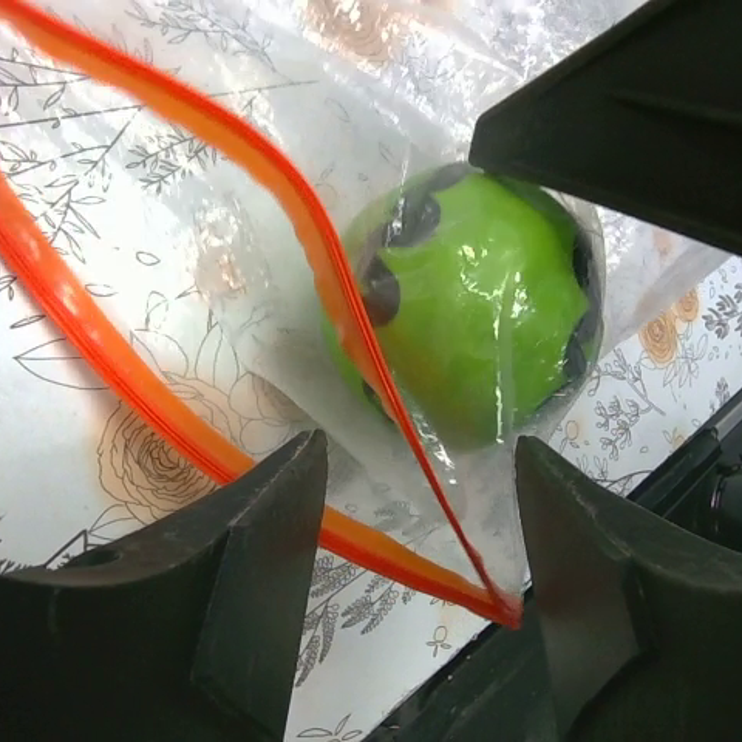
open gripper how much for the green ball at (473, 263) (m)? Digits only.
0.060
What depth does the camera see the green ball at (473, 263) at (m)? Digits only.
0.144
